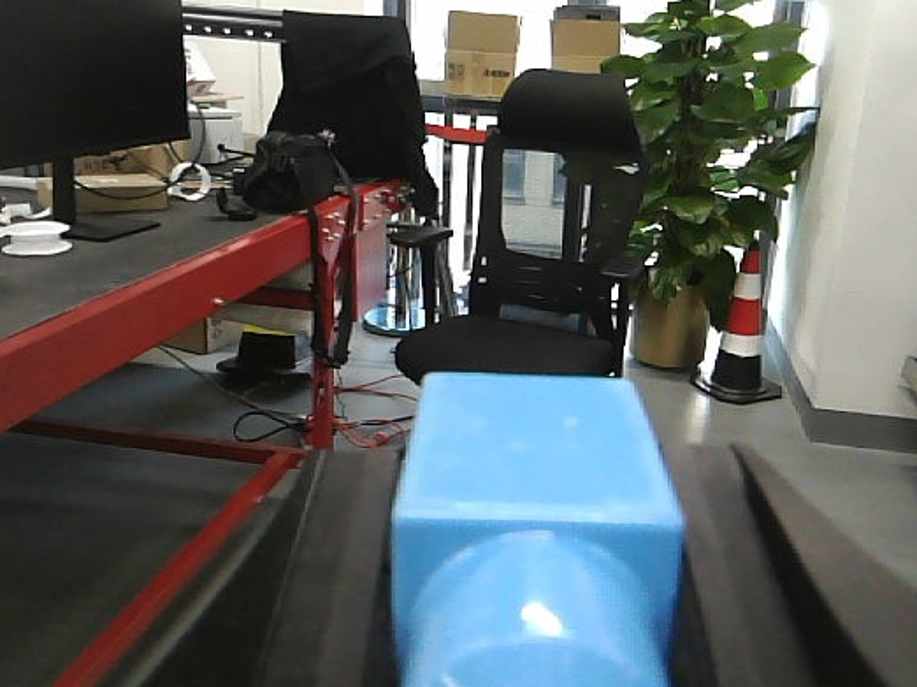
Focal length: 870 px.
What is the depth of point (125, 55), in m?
1.64
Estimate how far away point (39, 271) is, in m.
1.38
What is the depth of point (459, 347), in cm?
214.0
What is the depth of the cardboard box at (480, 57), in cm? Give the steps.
Actual span ~ 27.2 cm
Edges: (478, 96), (484, 15)
Apparent span = sqrt((484 - 478)**2 + (96 - 15)**2) = 81 px
Distance = focal length * actual span / apparent span = 870 * 27.2 / 81 = 292.1 cm
